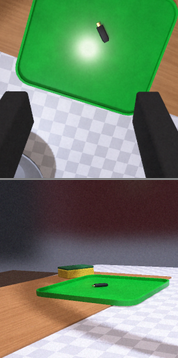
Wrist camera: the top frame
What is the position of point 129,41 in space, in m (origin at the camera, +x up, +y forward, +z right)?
(0.096, 0.385, 0.083)

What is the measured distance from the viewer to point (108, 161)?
44.1 centimetres

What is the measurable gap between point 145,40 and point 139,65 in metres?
0.051

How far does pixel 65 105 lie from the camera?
0.414m

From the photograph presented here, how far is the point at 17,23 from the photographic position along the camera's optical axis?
37.7 centimetres

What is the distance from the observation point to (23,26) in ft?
1.242

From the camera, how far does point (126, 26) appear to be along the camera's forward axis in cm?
37.9

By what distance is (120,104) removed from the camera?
0.410 meters

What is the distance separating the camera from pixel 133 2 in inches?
14.59

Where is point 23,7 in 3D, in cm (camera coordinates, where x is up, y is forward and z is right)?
(15.6, 37.2, -12.6)

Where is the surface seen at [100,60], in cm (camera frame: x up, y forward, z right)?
(5.8, 39.1, 2.3)

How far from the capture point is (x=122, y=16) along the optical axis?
0.375 m

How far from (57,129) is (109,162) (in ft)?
0.470

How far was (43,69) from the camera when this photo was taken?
393mm
